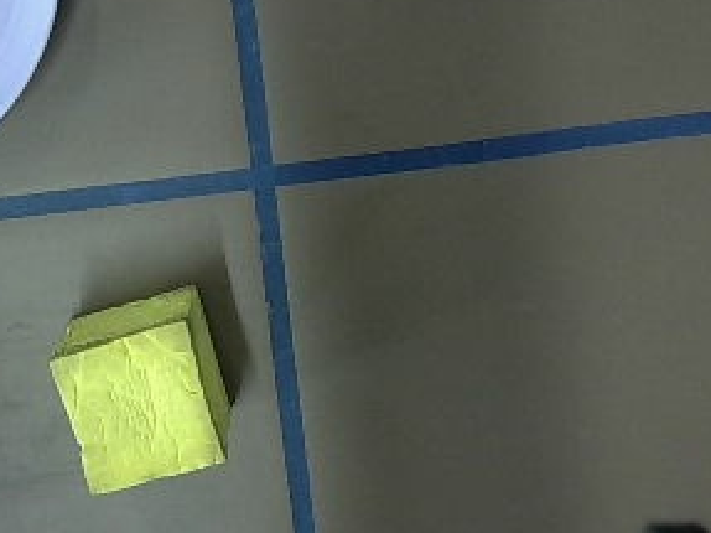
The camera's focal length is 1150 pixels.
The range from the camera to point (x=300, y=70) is 49.8 cm.
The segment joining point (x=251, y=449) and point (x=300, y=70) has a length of 17.6 cm.
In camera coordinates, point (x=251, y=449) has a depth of 54.0 cm.
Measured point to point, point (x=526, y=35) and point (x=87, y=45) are 19.1 cm apart.
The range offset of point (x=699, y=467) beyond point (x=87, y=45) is 7.4 cm.
